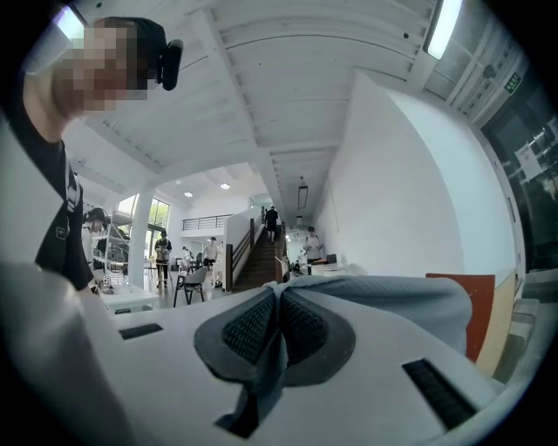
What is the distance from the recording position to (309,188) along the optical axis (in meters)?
3.338

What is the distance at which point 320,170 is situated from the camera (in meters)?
2.596

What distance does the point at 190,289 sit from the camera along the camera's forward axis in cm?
171.8

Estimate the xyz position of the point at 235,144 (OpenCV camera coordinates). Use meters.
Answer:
(-0.650, -1.207, 1.818)

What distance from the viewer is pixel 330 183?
8.370 feet

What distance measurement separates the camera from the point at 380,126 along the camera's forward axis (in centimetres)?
78.8

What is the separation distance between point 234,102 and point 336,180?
1.935 m

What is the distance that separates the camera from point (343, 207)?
199.9 centimetres

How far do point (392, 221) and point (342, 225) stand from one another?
4.052 feet

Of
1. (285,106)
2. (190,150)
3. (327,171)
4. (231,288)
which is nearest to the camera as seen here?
(285,106)

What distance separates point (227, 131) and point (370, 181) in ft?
6.330

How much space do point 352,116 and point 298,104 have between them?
2.160ft

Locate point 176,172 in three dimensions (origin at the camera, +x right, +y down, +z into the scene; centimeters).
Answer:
(-186.7, -92.0, 199.1)

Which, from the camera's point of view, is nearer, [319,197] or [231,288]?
[231,288]

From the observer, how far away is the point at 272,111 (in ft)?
4.480

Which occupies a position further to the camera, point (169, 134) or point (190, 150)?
point (190, 150)

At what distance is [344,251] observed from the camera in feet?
6.670
